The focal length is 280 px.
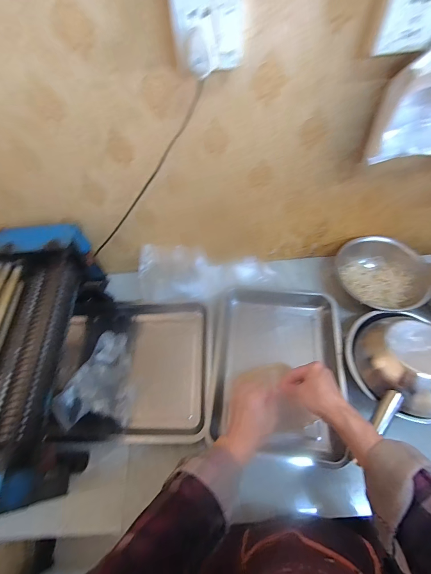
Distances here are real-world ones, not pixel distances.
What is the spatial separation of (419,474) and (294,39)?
613 mm

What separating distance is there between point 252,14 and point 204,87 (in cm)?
10.7

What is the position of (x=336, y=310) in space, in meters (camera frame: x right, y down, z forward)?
(0.306, 0.059, 0.702)

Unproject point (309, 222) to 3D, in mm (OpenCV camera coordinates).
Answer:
(244, -168, 721)

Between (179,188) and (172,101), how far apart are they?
7.00 inches

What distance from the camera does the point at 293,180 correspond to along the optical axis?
0.612 meters

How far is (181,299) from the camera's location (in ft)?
2.513

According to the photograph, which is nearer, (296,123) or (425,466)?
(425,466)

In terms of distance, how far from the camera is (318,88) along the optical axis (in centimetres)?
44.7

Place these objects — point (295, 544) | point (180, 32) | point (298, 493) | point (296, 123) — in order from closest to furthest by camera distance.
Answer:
point (180, 32), point (295, 544), point (296, 123), point (298, 493)

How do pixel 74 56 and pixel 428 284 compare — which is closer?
pixel 74 56

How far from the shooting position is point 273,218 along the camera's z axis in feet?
2.322

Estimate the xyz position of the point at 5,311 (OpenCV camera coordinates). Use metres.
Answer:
(-0.413, 0.049, 0.545)

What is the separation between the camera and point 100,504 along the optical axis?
1.802ft

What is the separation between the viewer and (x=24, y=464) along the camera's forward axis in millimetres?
418

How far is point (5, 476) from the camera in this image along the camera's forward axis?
1.230 ft

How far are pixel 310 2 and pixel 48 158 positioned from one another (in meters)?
0.486

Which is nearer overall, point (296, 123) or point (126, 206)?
point (296, 123)

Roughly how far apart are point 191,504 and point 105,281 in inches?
23.02

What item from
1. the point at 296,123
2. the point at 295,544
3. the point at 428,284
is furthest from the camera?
the point at 428,284

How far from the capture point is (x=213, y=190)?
625mm

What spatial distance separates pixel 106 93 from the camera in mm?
438

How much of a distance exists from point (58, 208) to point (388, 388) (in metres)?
0.805
